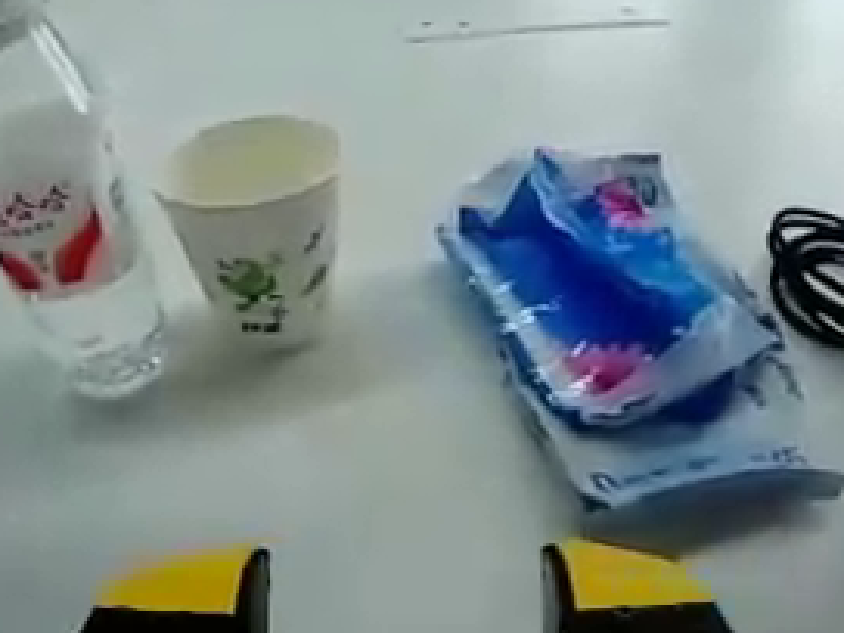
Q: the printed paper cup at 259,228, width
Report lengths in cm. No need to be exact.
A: 6cm.
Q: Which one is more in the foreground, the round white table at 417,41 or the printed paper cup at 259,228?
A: The printed paper cup.
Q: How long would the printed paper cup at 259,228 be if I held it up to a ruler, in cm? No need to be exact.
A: 9cm.
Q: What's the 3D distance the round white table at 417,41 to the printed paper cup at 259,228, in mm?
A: 387mm.
